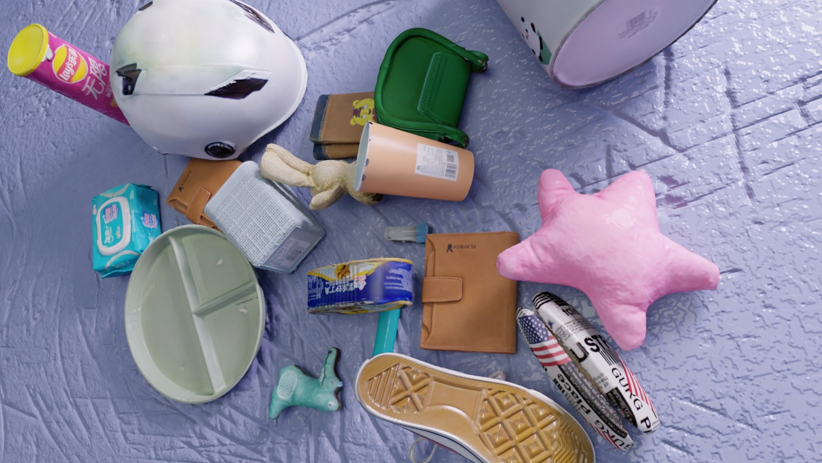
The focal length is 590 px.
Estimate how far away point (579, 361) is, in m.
0.528
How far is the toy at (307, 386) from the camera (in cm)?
69.6
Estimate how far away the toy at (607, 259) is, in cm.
57.3
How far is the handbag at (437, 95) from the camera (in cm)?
69.0
